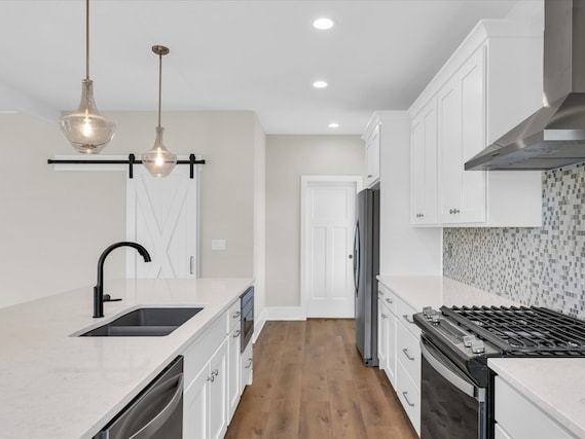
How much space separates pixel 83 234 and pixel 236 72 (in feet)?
8.82

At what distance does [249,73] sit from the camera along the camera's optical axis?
362 centimetres

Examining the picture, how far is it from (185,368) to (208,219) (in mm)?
3287

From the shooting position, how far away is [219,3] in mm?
2494

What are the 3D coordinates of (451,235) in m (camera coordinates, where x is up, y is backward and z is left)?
(-0.14, -3.55, -1.35)

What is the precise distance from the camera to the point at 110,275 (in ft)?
15.9

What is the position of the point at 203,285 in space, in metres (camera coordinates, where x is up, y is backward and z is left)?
(-0.47, -3.01, 0.64)

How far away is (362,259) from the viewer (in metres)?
4.04

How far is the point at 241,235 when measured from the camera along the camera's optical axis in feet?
15.7

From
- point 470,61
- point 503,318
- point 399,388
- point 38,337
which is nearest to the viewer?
point 38,337

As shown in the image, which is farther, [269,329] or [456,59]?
[269,329]

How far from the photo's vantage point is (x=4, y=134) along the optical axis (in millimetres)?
4883

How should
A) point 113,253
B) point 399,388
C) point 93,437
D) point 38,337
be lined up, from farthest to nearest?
point 113,253
point 399,388
point 38,337
point 93,437

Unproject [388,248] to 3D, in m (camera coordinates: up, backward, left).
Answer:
(-0.26, -3.86, -0.88)

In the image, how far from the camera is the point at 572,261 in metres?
1.97

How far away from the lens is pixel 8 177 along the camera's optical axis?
486cm

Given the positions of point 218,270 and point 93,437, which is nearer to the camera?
point 93,437

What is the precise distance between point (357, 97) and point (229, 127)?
1.49 metres

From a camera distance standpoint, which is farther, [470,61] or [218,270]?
[218,270]

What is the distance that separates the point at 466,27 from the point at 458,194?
44.4 inches

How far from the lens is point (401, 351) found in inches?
115

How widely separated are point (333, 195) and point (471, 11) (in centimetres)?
364

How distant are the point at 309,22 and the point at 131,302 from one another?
2.05 m
